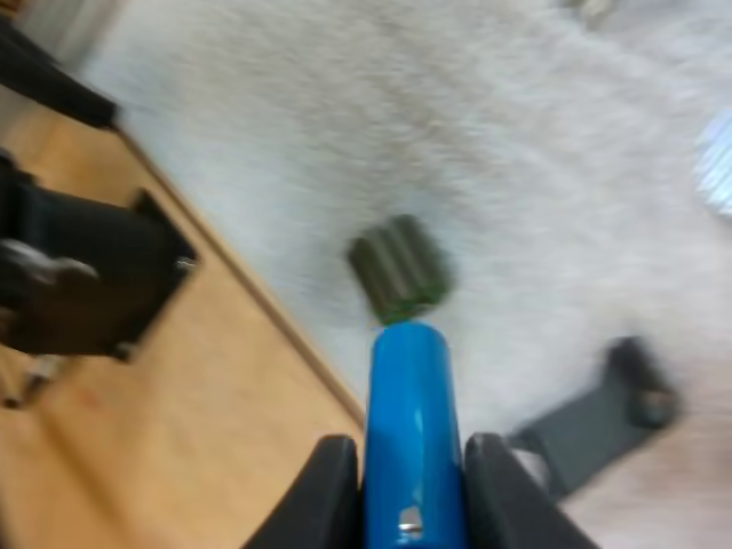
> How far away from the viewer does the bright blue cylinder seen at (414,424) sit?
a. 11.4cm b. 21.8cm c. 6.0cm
a.
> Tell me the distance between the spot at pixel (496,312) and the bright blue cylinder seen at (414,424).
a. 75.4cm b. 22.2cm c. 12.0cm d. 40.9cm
b.
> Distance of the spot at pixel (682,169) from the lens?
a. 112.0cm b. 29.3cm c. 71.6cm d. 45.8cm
b.
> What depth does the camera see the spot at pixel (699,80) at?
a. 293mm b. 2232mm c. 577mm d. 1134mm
a.
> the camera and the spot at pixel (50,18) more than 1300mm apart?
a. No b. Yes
a.
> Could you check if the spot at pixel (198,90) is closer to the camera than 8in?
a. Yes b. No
b.
